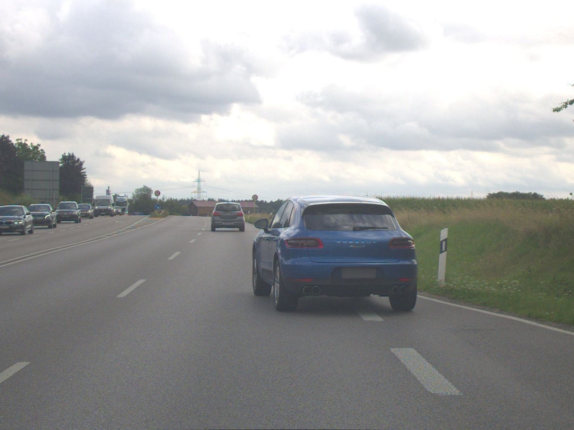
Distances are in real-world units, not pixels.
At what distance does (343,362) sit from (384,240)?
13.5 feet

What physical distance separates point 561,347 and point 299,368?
3.46m

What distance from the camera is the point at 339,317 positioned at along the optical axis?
1583cm

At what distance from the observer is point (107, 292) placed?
19744mm

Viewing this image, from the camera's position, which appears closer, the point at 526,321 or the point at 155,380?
the point at 155,380

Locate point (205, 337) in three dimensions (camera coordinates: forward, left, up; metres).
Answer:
(13.61, 0.90, -1.35)

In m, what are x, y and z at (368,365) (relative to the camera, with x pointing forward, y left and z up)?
(11.29, -0.75, -1.37)

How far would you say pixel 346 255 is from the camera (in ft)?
50.9

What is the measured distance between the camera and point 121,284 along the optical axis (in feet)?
71.1

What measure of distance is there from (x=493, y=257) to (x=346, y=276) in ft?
43.7

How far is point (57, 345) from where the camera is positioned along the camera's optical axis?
12.6 m

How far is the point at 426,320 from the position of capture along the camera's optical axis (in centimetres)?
1578

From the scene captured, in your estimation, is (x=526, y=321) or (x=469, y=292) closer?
(x=526, y=321)

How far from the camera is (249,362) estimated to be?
1159 cm

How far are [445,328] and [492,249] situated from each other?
14539 mm

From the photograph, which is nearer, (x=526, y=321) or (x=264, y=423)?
(x=264, y=423)

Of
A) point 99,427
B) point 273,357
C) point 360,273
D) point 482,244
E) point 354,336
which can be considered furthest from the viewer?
point 482,244

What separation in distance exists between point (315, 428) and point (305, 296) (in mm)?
7491

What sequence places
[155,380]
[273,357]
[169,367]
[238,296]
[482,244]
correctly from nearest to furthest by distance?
1. [155,380]
2. [169,367]
3. [273,357]
4. [238,296]
5. [482,244]

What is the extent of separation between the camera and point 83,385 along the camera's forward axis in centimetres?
1004

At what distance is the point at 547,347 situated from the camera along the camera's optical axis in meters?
13.0

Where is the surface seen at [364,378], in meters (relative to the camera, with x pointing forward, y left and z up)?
(10.45, -0.66, -1.38)

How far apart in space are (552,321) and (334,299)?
9.43 ft
